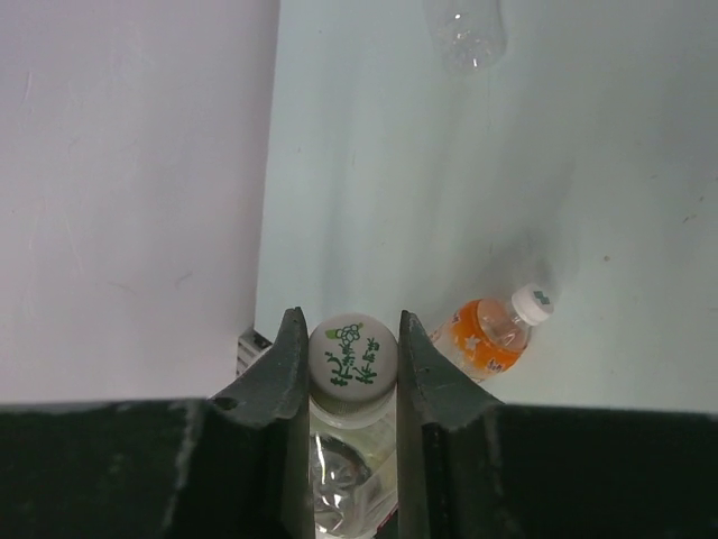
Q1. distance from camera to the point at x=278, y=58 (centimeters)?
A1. Its depth is about 72.4 cm.

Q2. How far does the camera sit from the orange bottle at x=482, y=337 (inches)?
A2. 14.1 in.

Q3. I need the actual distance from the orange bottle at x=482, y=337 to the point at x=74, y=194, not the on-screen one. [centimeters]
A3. They're about 62.0 cm apart.

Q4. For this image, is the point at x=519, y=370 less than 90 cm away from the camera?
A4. Yes.

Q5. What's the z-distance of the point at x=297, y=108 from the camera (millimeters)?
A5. The camera is 679 mm from the point at x=297, y=108.

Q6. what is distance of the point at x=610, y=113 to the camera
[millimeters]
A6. It's roughly 330 mm from the lens.

